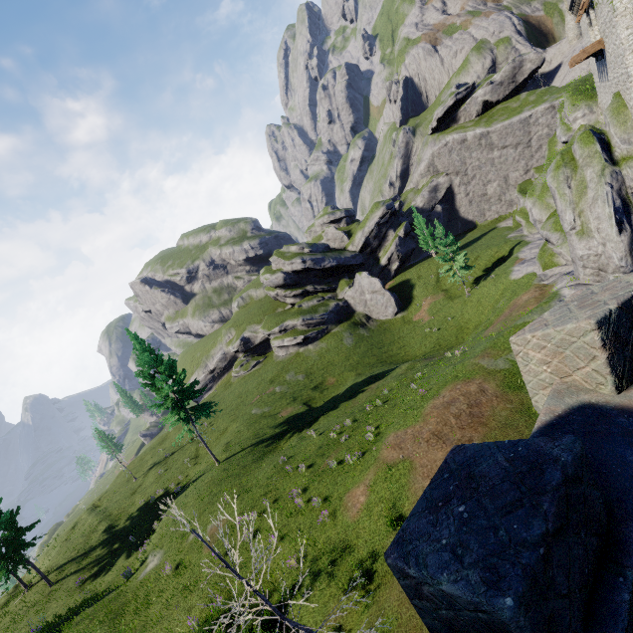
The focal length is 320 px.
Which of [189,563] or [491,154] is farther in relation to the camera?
[491,154]

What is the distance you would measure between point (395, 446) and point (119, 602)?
20196 mm

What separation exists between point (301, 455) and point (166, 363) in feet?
47.5

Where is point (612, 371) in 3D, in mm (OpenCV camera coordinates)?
(3171, 593, 3407)

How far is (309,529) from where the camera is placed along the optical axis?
681 inches

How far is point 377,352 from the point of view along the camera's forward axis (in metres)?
44.2

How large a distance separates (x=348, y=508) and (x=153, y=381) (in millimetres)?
21556

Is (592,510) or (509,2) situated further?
(509,2)

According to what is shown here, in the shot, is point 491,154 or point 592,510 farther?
point 491,154

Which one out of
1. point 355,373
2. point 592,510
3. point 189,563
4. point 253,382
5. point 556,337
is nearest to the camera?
point 592,510

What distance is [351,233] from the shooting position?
205ft

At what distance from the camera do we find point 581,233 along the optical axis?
68.4 feet

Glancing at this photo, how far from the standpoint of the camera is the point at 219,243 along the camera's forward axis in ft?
260

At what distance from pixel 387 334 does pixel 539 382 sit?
44306mm

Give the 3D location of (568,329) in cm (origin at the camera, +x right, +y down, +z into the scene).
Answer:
(282, 15, 356)

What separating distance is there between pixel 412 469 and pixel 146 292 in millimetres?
79244

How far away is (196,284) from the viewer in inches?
3115

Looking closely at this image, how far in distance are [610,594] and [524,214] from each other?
56364 millimetres

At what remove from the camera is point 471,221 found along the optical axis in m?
63.7

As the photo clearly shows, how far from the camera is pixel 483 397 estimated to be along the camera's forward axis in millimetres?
18181

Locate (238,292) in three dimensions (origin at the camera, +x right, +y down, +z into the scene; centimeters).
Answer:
(-1908, -592, 7754)

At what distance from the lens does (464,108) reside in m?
57.6

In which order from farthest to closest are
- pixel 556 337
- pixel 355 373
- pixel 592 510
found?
1. pixel 355 373
2. pixel 556 337
3. pixel 592 510
